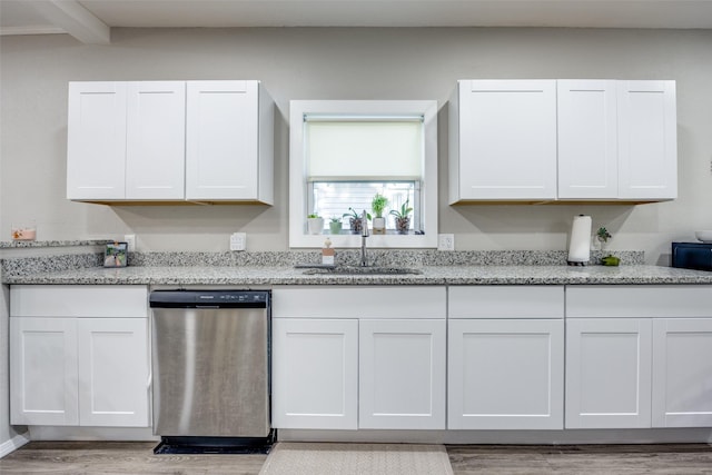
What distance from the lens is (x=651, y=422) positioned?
2.02 metres

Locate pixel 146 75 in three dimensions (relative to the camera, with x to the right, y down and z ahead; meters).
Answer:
(-1.42, -1.10, 2.67)

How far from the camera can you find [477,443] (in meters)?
2.12

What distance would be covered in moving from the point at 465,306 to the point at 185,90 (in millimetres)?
1979

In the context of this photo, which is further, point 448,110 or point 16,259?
point 448,110

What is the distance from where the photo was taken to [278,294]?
2029 mm

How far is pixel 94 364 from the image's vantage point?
2.01 metres

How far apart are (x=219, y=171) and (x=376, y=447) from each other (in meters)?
1.75

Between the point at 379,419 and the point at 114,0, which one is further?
the point at 114,0

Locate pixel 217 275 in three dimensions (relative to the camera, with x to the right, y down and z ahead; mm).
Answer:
(-735, 201, 2094)

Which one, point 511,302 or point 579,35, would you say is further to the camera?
point 579,35

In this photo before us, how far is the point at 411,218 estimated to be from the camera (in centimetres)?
275

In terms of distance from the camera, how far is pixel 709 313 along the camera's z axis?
2012 mm

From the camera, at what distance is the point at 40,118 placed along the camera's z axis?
2688 millimetres

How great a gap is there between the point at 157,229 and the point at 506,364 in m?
2.32

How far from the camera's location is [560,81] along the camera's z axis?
229cm

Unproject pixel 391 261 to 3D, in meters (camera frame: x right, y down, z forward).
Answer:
(0.23, 0.16, 2.62)

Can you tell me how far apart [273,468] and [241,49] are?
2.53m

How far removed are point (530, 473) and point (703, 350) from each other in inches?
43.4

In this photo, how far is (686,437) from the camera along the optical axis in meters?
2.12

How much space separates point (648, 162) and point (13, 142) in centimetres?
406
